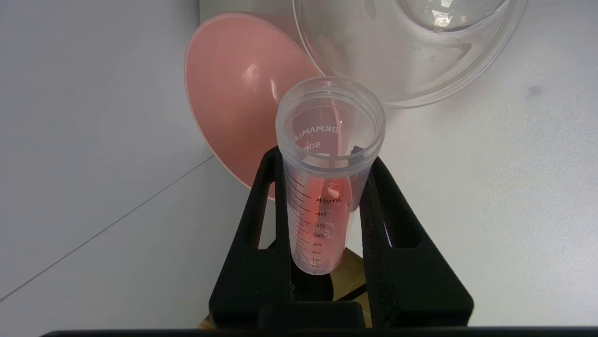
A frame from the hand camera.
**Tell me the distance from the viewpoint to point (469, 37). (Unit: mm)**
Depth: 184 mm.

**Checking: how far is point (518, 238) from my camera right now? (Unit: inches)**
The camera is 9.3 in from point (518, 238).

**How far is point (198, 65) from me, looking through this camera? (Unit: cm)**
Looks like 24.2 cm.

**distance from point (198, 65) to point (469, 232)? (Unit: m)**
Around 0.268 m, point to point.

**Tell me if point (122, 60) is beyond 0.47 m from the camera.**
No

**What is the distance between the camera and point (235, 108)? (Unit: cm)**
28.4 cm, roughly.

